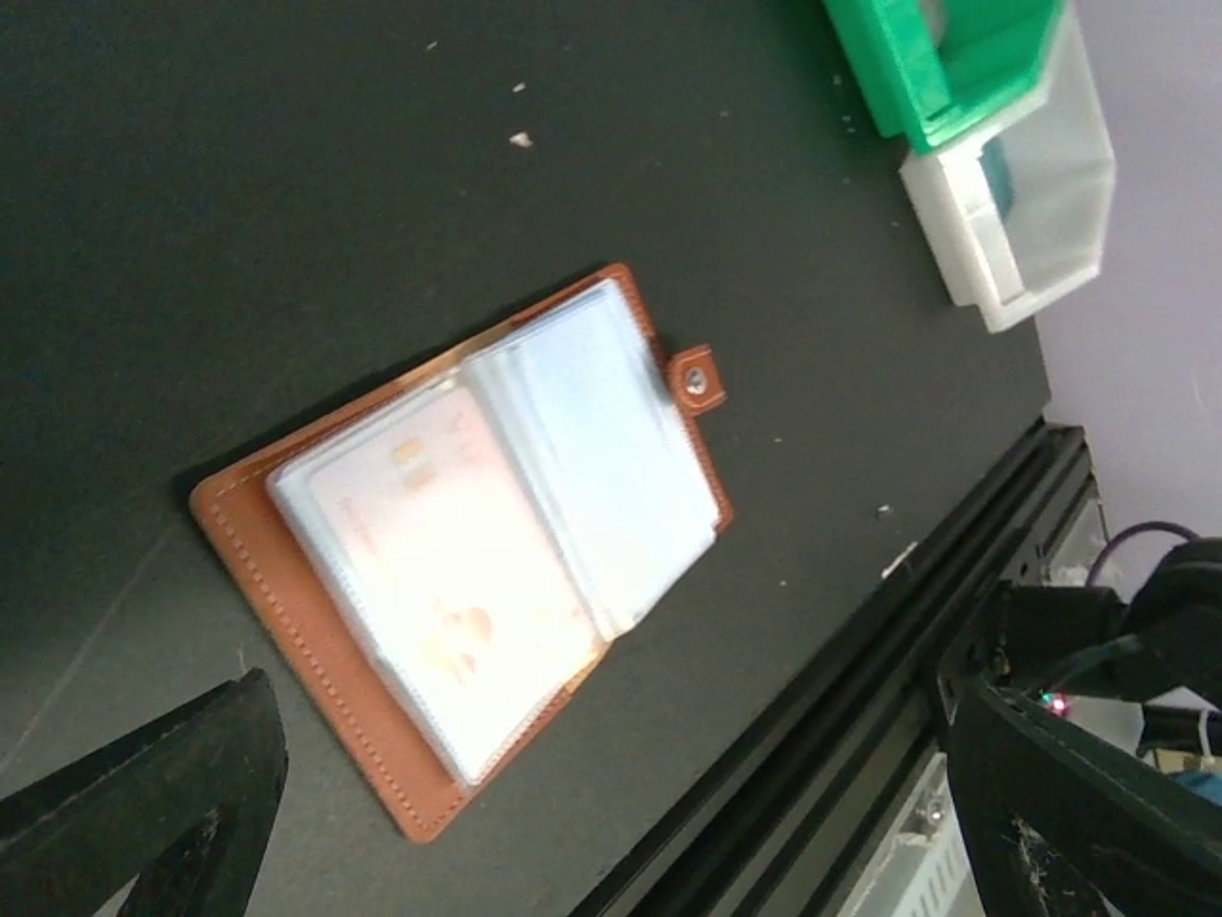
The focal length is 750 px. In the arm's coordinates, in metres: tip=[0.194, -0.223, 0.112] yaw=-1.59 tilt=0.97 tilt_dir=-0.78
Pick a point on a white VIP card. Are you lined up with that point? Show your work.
White VIP card: pixel (413, 516)
Where the gripper would land if lowered straight down: (293, 673)
Offset right in the image ≈ 0.023 m
Offset up in the image ≈ 0.037 m
Image right, in the arm's axes = (cos(yaw), sin(yaw)) = (cos(-1.59), sin(-1.59)) = (-0.019, -1.000)
Image up, in the arm's axes = (-sin(yaw), cos(yaw)) = (1.000, -0.019)
Move = offset right × image right + offset up × image up = 0.023 × (-0.019, -1.000) + 0.037 × (1.000, -0.019) = (0.037, -0.024) m
New position = tip + move = (0.194, -0.223) + (0.037, -0.024) = (0.231, -0.247) m
Distance to move = √(0.037² + (-0.024)²) = 0.044 m
Lined up (within 0.02 m)? 0.044 ≥ 0.02, so no
